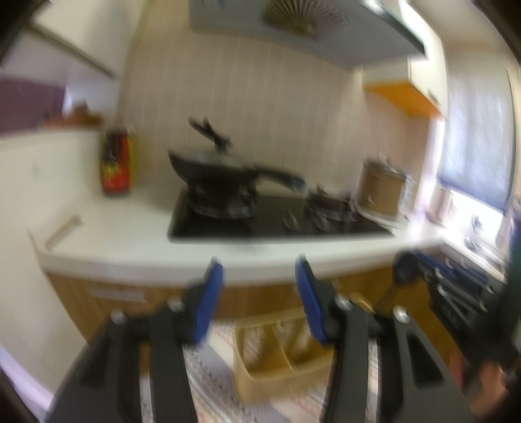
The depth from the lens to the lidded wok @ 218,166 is 47 centimetres.
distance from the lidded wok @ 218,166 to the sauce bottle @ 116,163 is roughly 42 centimetres
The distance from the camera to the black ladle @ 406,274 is 16 centimetres.
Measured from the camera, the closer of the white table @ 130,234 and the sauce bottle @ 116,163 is the white table.
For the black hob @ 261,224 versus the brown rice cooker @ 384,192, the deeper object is the brown rice cooker.
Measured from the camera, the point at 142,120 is 68 centimetres away.
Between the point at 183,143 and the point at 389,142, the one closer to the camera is the point at 183,143.
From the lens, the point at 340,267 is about 45 centimetres away.
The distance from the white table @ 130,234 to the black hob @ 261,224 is 33 centimetres.
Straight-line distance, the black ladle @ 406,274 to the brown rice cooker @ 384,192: 78 centimetres.
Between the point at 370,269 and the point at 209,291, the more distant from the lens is the point at 370,269.
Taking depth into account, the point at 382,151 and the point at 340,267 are 102 centimetres apart.
